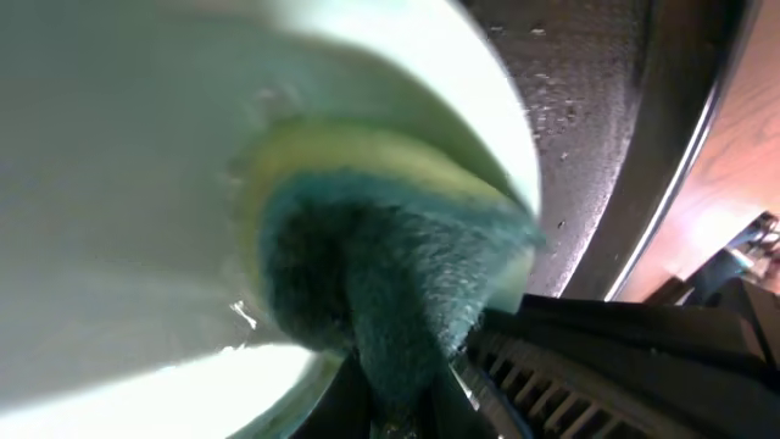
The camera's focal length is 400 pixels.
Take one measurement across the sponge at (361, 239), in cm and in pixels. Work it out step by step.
Actual span ≈ 5.2 cm
Edge pixels: (290, 335), (431, 147)
Apparent span = √((431 − 290)² + (335 − 147)²) = 235 px
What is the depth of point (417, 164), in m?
0.081
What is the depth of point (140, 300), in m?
0.074
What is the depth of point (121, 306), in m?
0.071
